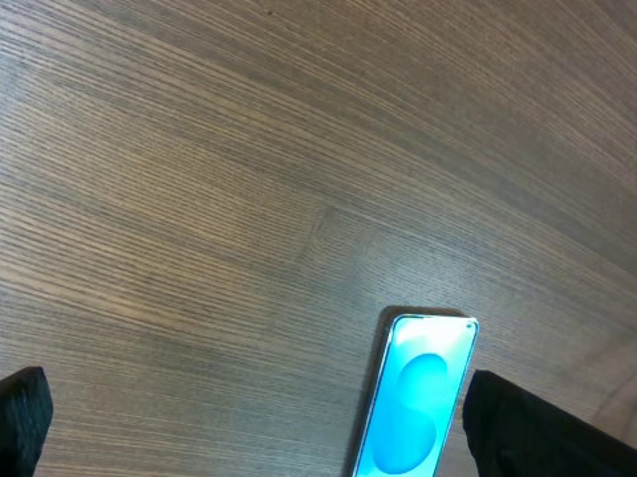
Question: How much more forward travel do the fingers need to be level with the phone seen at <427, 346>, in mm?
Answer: 155

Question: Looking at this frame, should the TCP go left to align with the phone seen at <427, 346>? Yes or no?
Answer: No.

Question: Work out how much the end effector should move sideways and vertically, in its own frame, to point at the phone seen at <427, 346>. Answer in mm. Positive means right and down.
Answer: 109, 118

